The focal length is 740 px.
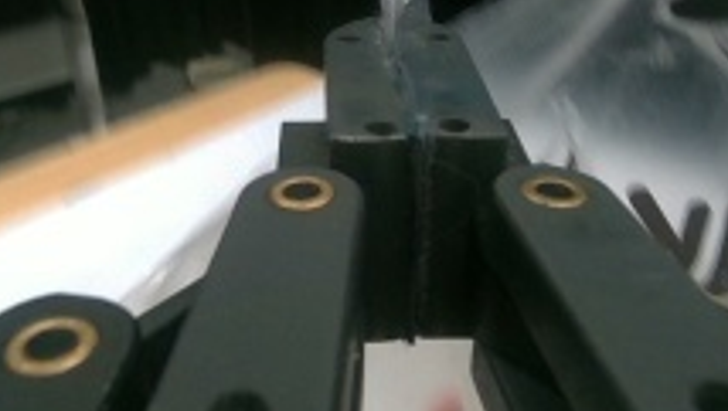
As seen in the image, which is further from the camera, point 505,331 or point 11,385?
point 505,331

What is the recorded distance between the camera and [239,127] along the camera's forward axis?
1.733ft

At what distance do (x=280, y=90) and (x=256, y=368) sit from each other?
56.9cm

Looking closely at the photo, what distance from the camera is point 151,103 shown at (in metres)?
2.170

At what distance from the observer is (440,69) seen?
0.326 feet

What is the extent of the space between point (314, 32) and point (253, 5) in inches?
6.98

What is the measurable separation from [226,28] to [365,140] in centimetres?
236.8

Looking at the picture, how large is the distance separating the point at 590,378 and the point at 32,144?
6.679ft

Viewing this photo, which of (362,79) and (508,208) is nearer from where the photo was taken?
(508,208)

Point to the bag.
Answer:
(716,113)

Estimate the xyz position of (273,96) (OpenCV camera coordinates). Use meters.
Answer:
(-0.073, -0.089, 0.594)

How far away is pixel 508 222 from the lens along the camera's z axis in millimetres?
75

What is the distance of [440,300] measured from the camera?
0.091 metres

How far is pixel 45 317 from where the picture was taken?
6.1cm

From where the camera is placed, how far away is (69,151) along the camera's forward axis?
1.755 feet

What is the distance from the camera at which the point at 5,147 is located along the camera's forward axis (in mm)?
1863

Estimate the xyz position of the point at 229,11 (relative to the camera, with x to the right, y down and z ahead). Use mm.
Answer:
(-433, -624, 2318)

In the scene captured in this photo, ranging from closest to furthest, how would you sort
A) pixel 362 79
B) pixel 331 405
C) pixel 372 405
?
pixel 331 405, pixel 362 79, pixel 372 405
